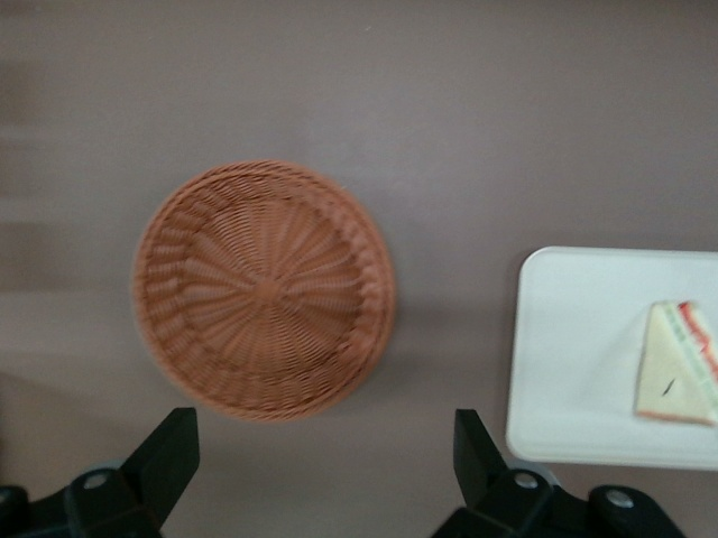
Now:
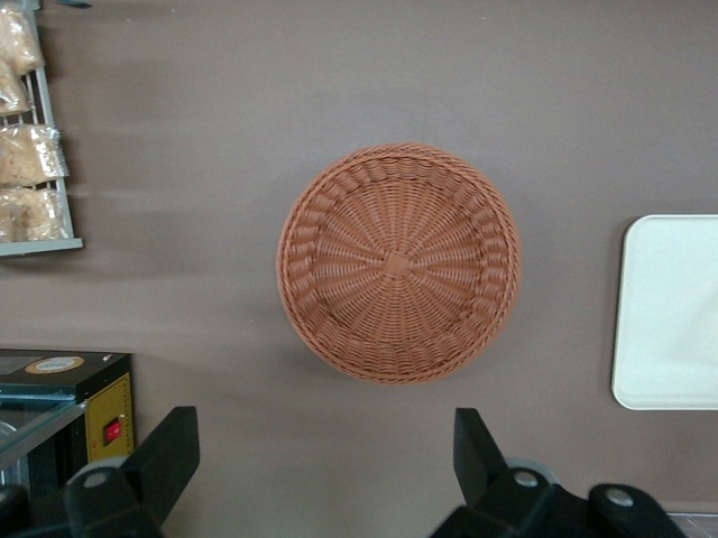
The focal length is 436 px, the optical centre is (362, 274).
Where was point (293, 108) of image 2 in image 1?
[165, 118]
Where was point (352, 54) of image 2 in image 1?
[228, 62]
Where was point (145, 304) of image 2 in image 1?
[8, 320]
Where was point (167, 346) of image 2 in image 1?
[31, 366]
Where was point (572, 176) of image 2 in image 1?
[464, 201]
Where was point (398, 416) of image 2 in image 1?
[275, 452]
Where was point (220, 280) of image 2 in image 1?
[87, 298]
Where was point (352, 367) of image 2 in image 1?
[213, 399]
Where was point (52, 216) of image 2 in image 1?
out of view
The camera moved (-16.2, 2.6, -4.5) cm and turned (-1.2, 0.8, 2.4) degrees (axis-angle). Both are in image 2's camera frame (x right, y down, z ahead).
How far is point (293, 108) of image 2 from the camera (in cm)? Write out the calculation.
In image 1: (165, 118)
Lens distortion: small
Corrected for the turn = (165, 118) rotated by (1.2, -0.8, -2.4) degrees = (149, 115)
Parallax in x = 149 - 293 = -144 px
Pixels from centre = 149 - 362 = -213 px
Depth = (focal length * move right - pixels from centre * move ahead) / parallax = (436 * (-16.2) - (-213) * (-4.5)) / (-144) = (-7063.2 - 958.5) / (-144) = -8021.7 / (-144) = 55.7 cm
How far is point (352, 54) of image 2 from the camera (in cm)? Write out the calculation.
In image 1: (228, 62)
Lens distortion: small
Corrected for the turn = (228, 62) rotated by (1.2, -0.8, -2.4) degrees = (211, 56)
Parallax in x = 211 - 352 = -141 px
Pixels from centre = 211 - 362 = -151 px
Depth = (focal length * move right - pixels from centre * move ahead) / parallax = (436 * (-16.2) - (-151) * (-4.5)) / (-141) = (-7063.2 - 679.5) / (-141) = -7742.7 / (-141) = 54.9 cm
